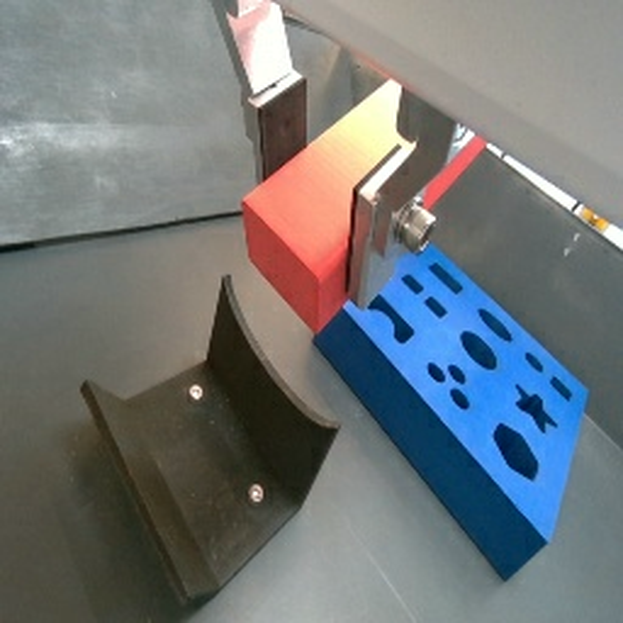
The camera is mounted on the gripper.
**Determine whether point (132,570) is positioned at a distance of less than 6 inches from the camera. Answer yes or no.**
no

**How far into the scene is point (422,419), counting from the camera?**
12.8 inches

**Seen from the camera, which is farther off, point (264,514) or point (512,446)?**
point (512,446)

